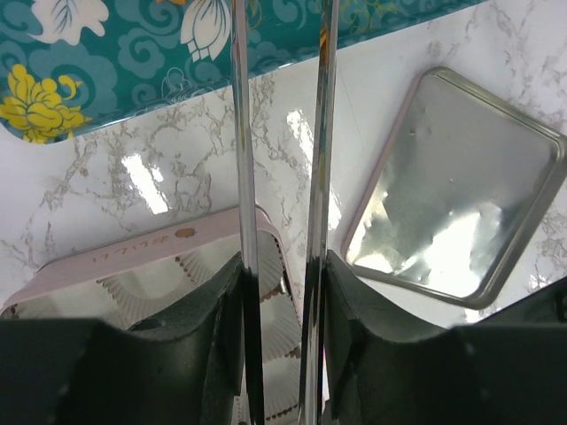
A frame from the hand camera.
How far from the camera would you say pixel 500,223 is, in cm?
34.0cm or so.

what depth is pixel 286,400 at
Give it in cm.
It's about 30.4cm away.

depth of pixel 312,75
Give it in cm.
The depth is 25.9cm.

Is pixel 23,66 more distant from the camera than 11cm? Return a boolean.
True

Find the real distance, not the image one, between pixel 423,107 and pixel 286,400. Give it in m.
Looks like 0.278m.

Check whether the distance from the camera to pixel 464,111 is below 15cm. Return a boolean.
False

